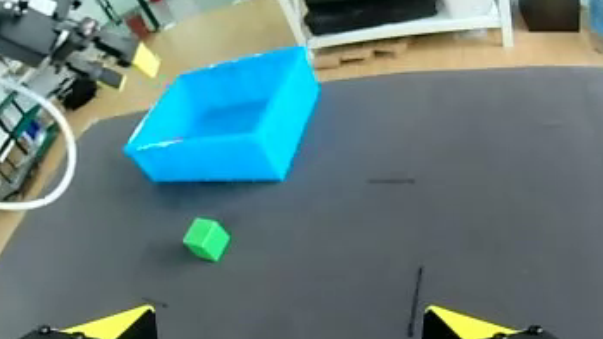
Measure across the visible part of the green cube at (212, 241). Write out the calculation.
Real span: about 4.6 cm
Endpoints: (187, 229), (227, 249)
Span in the image = sqrt((227 - 187)^2 + (249 - 229)^2) = 45 px
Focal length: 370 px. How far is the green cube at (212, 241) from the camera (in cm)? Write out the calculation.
Distance from the camera = focal length * real span / span in the image = 370 * 4.6 / 45 = 37.8 cm
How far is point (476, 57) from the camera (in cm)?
154.3
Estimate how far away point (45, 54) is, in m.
0.272
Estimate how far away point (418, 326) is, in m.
0.248
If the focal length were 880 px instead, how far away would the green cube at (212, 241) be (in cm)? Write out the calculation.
Distance from the camera = focal length * real span / span in the image = 880 * 4.6 / 45 = 90.0 cm
